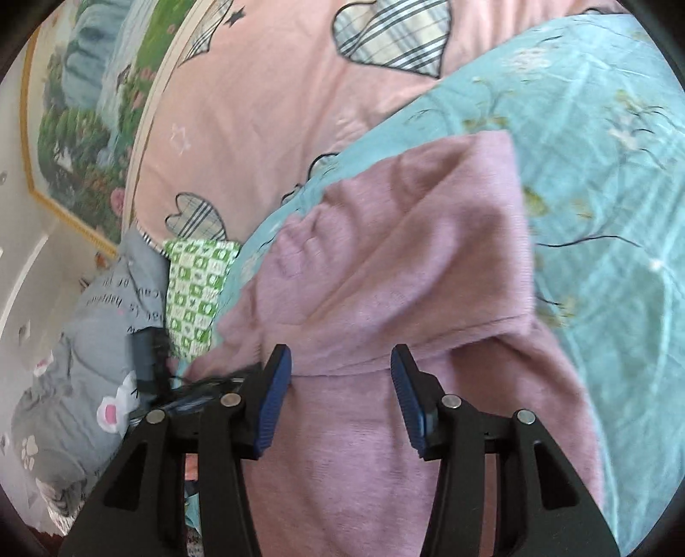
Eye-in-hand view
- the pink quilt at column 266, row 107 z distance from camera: 33 cm
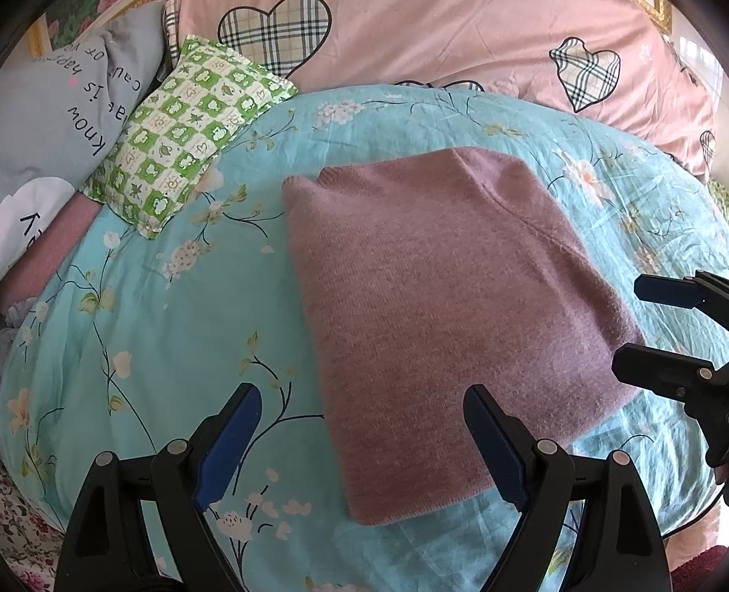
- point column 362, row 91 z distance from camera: 41 cm
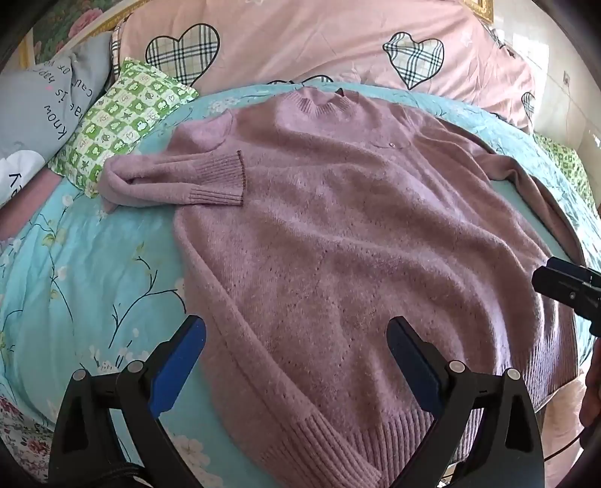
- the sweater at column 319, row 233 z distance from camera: 22 cm
